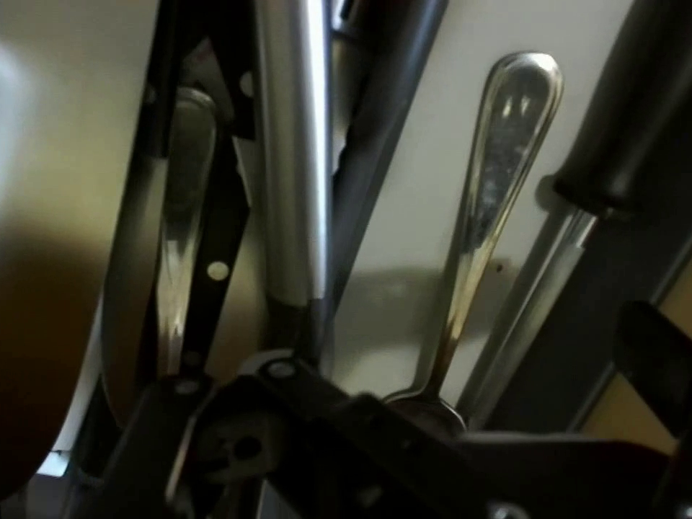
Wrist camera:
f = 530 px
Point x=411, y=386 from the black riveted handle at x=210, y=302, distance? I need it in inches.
4.0 in
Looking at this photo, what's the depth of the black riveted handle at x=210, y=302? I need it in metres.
0.197 m
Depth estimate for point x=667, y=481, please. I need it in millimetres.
72 mm
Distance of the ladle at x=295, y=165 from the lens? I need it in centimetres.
15.5 cm
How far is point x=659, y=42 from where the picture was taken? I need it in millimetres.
170 mm
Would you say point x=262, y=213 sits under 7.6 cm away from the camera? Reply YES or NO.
NO
